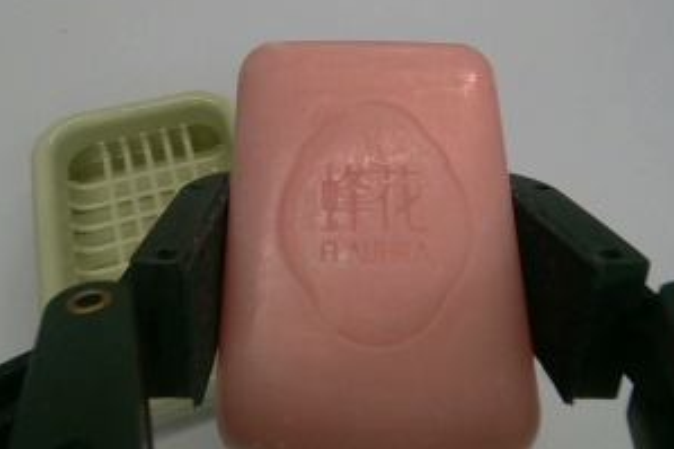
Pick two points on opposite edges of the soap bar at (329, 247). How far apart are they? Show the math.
Physical size ≈ 4.8 cm
Edges: (228, 247), (515, 247)
Apparent size = 515 − 228 = 287 px
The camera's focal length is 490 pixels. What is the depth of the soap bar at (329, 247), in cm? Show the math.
Depth = focal length × physical size / apparent size = 490 × 4.8 / 287 = 8.2 cm
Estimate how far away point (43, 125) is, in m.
0.238
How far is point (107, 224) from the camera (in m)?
0.197
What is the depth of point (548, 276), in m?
0.078
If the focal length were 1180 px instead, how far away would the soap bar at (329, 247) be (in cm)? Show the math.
Depth = focal length × physical size / apparent size = 1180 × 4.8 / 287 = 19.7 cm
